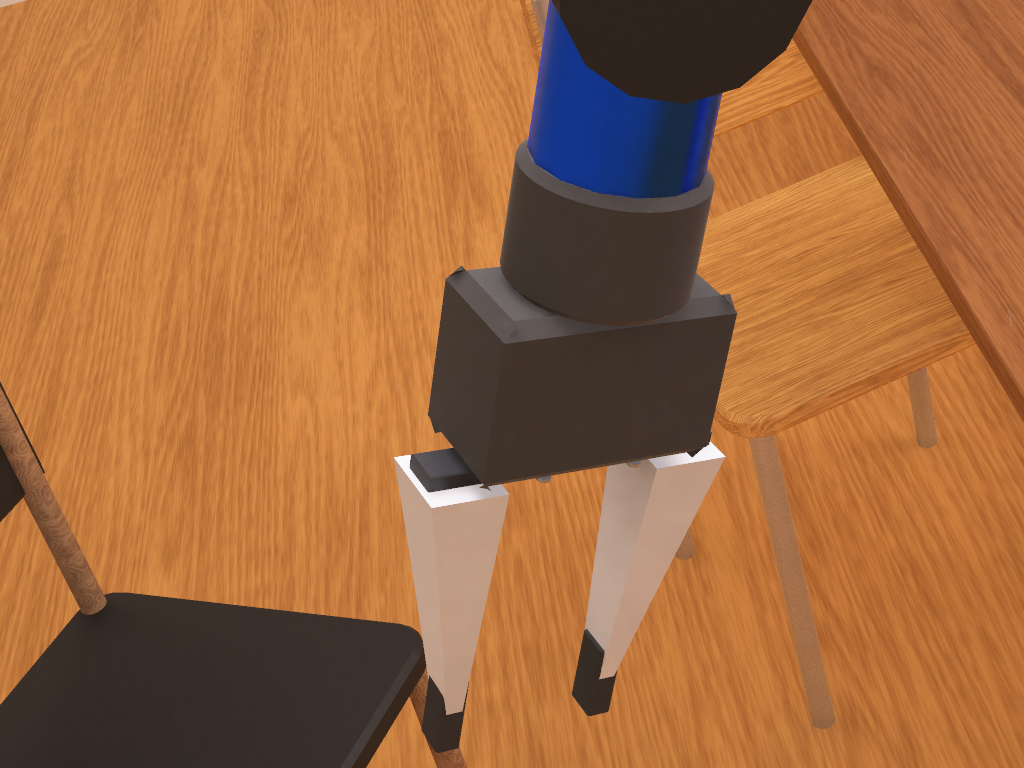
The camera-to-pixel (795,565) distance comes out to 1.97 meters.
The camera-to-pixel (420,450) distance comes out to 2.79 meters.
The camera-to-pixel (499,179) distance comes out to 3.50 meters.
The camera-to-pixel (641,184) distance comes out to 0.52 meters.
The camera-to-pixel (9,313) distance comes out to 3.55 meters.
